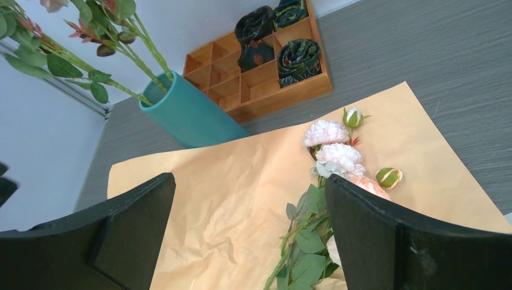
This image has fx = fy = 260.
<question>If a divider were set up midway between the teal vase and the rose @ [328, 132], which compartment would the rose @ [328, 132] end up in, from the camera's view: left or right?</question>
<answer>Right</answer>
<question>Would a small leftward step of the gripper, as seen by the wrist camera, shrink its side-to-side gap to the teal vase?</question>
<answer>Yes</answer>
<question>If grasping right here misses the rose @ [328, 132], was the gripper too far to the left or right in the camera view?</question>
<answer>Left</answer>
